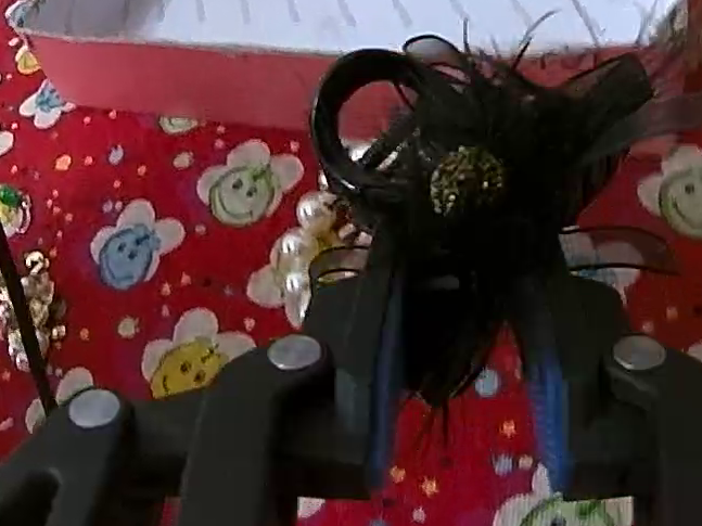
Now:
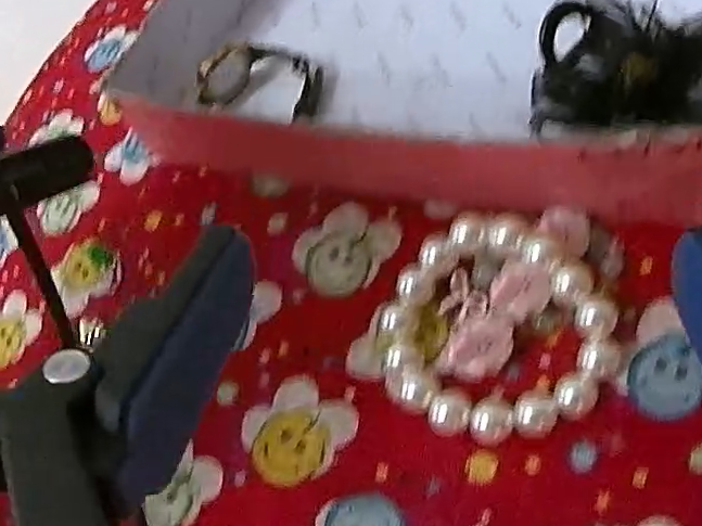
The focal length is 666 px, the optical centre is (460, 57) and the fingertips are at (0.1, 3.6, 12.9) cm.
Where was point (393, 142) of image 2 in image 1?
[297, 63]
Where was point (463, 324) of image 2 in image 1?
[362, 249]
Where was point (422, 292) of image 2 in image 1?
[322, 217]
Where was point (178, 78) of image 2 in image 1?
[94, 19]
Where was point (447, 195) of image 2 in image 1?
[348, 127]
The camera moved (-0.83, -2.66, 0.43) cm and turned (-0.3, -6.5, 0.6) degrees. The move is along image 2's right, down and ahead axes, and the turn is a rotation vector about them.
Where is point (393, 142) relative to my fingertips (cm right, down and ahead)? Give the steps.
In image 1: (297, 63)
Lens distortion: small
With the camera's turn undone = (297, 63) rotated by (0.3, 6.5, -0.6) degrees = (375, 61)
Parallax in y = 61 - 142 = -81 px
Pixels from centre = 61 - 57 = 4 px
Depth = (focal length · move down - pixels from centre · move ahead) / parallax = (666 · (-2.66) - 4 · 0.43) / (-81) = (-1771.56 - 1.72) / (-81) = -1773.28 / (-81) = 21.9 cm
Right of the camera = (x - centre x) · depth / focal length = (393 - 460) · 21.9 / 666 = -2.2 cm
Down from the camera = (y - centre y) · depth / focal length = (142 - 57) · 21.9 / 666 = 2.8 cm
From the fingertips = (right, down, depth) - fingertips = (-2.2, 2.8, 21.9) - (0.1, 3.6, 12.9) = (-2.3, -0.8, 9.0) cm
Between the fingers? no
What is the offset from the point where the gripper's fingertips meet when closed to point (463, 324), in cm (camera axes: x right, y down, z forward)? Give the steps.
In image 1: (362, 249)
Lens distortion: too large to triangulate
Depth by eye ≈ 20.0 cm
Right of the camera ≈ 0.1 cm
Down from the camera ≈ 8.5 cm
From the fingertips = (right, down, depth) - fingertips = (0.1, 8.5, 20.0) - (0.1, 3.6, 12.9) = (0.0, 4.9, 7.1) cm
Between the fingers? no
